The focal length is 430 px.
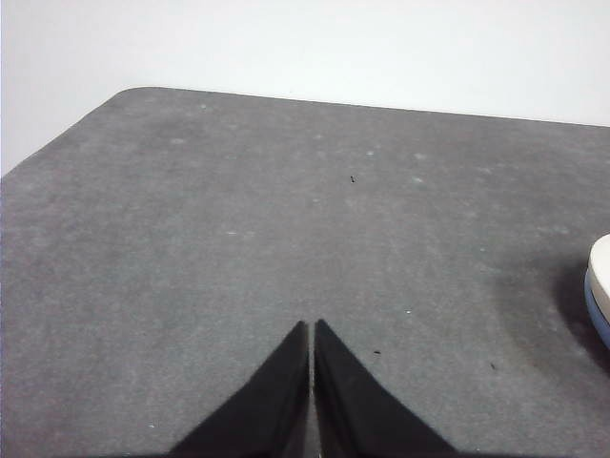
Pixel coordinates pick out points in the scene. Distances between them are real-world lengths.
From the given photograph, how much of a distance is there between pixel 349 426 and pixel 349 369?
0.020 meters

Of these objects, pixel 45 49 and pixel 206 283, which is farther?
pixel 45 49

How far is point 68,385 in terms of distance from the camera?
0.232 metres

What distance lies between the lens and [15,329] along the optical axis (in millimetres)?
260

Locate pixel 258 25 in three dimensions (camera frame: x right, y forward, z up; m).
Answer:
(-0.078, 0.638, 0.300)

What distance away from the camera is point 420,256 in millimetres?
364

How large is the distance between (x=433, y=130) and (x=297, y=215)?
0.335 meters

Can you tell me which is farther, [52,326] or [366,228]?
[366,228]

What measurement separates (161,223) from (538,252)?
329mm

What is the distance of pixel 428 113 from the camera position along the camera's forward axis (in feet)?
2.327

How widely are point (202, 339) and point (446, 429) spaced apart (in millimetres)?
148

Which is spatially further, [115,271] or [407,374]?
[115,271]

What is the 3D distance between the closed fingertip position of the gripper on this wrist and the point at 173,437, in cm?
13.4

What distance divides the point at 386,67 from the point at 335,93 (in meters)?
0.087

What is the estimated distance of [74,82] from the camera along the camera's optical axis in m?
0.676

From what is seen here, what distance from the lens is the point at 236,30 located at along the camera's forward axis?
64.1cm

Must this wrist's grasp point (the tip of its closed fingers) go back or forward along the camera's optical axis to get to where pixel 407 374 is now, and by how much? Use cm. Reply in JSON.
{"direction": "forward", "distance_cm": 13.4}

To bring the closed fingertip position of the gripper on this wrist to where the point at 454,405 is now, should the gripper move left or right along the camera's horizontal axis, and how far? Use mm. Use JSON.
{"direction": "right", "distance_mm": 78}

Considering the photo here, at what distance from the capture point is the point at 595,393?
0.258 metres

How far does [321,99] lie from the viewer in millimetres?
694

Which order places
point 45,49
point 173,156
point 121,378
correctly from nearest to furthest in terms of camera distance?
1. point 121,378
2. point 173,156
3. point 45,49

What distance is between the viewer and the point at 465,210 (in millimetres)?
439

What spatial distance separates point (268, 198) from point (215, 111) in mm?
271

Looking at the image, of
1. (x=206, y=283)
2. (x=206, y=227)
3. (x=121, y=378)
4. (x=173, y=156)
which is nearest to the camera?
(x=121, y=378)

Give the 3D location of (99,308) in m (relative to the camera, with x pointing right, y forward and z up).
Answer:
(-0.137, 0.280, -0.051)

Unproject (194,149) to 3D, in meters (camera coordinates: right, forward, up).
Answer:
(-0.137, 0.505, 0.094)

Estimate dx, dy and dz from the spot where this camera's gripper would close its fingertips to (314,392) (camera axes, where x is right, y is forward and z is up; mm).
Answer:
(0, 113, -59)
